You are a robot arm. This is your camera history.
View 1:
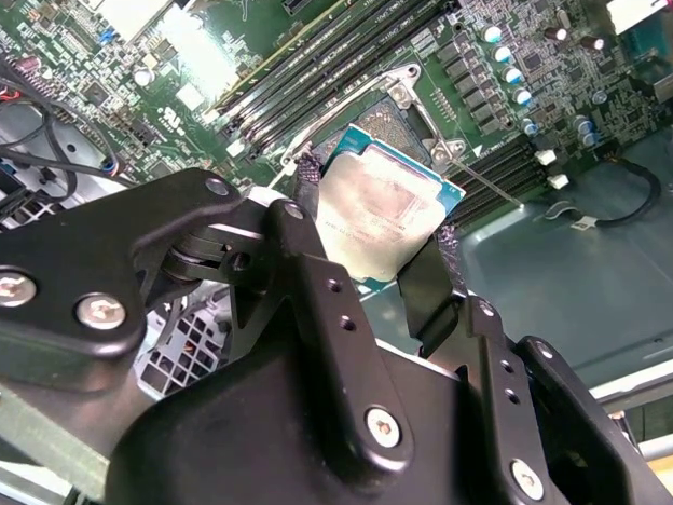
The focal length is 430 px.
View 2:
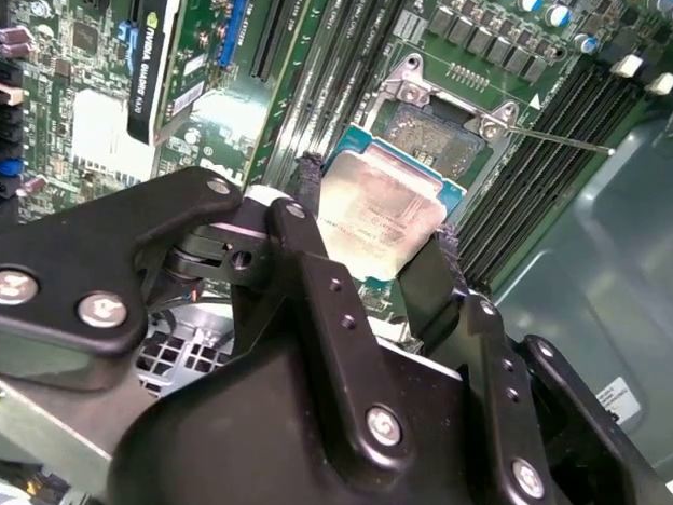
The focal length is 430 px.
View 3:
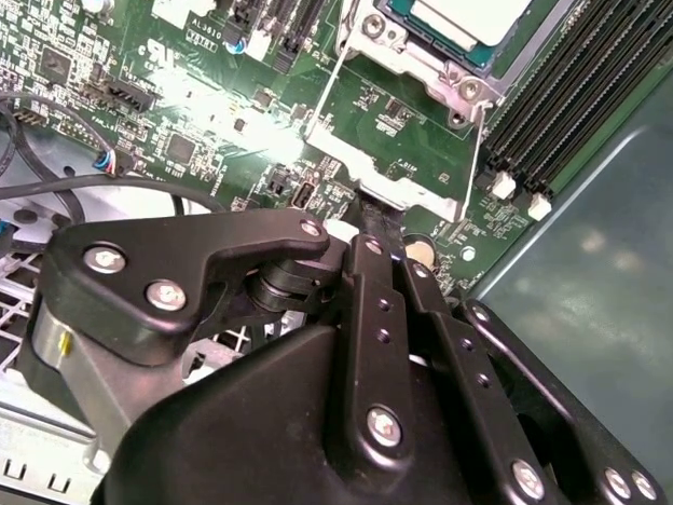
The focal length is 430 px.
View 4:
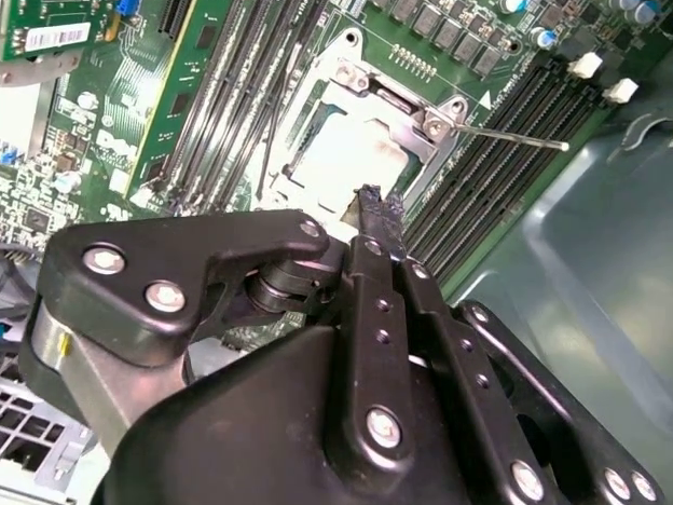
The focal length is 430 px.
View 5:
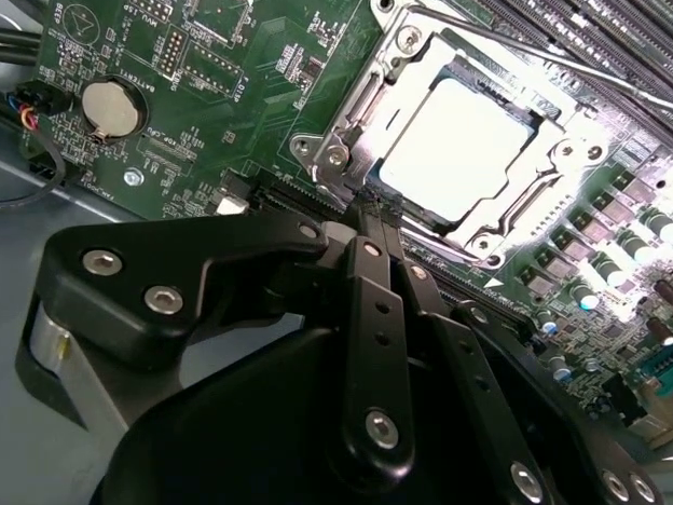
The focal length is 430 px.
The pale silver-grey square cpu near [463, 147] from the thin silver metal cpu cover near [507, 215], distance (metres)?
0.035 m
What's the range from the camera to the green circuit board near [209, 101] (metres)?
0.155 m
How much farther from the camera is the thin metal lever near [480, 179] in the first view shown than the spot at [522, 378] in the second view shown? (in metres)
0.188 m
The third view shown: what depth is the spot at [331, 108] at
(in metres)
0.183 m
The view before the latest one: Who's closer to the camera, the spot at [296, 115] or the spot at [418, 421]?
The spot at [418, 421]
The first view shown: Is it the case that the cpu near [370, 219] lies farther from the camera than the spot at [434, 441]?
Yes
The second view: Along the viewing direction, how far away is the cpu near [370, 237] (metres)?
0.149 m
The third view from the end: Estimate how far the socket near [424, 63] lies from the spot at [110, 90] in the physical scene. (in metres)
0.128 m
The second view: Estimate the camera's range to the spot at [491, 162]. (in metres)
0.232 m
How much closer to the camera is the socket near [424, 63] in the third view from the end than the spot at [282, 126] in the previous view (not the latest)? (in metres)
0.030 m
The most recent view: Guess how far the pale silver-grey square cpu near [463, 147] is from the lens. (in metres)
0.151 m
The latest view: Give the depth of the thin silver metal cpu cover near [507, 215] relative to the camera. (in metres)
0.168 m
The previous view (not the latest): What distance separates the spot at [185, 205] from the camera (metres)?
0.210 m
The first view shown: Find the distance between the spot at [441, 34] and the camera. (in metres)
0.232 m
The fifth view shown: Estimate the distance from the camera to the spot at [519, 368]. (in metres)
0.102 m
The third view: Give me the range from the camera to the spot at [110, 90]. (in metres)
0.173 m
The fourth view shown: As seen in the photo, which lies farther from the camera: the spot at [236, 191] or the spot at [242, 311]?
The spot at [236, 191]
